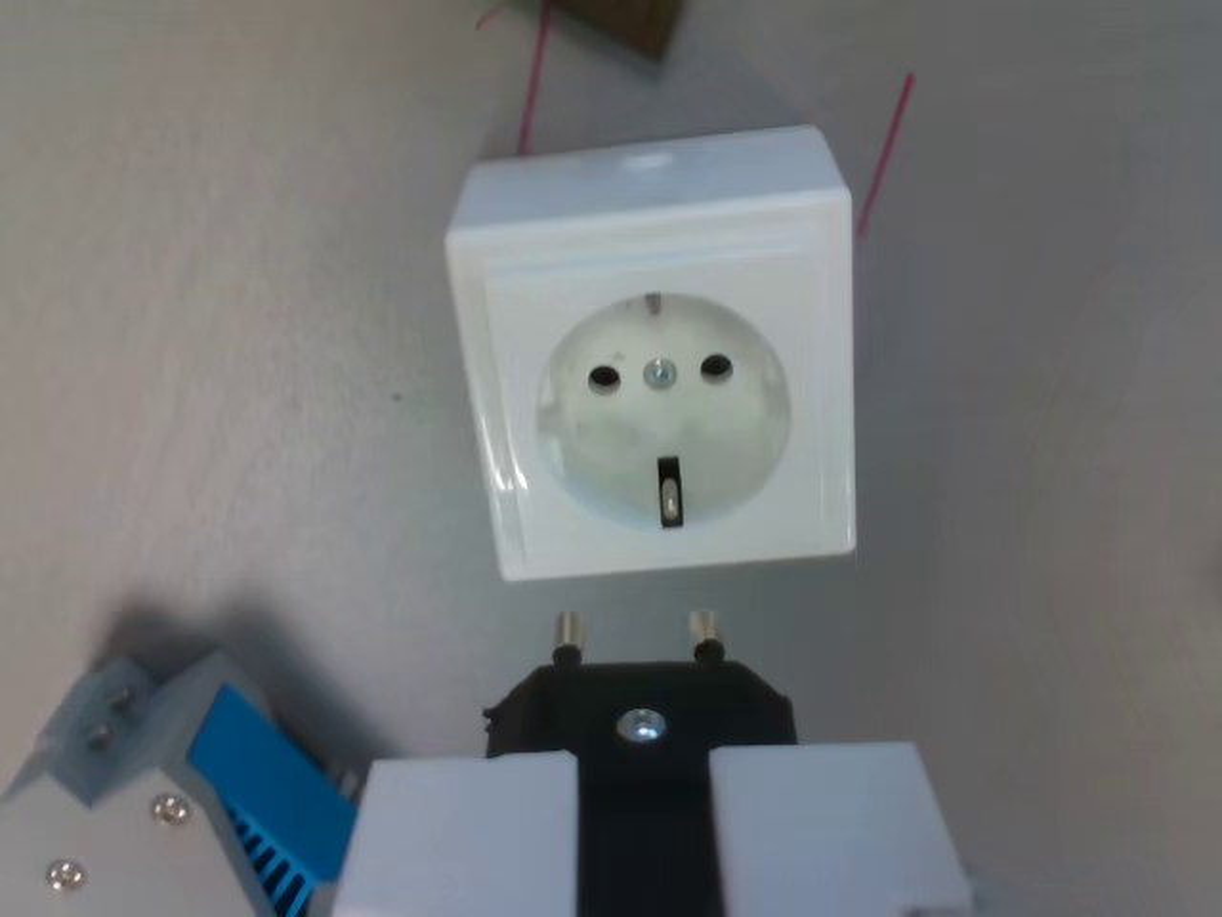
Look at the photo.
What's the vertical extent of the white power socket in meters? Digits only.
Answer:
0.051
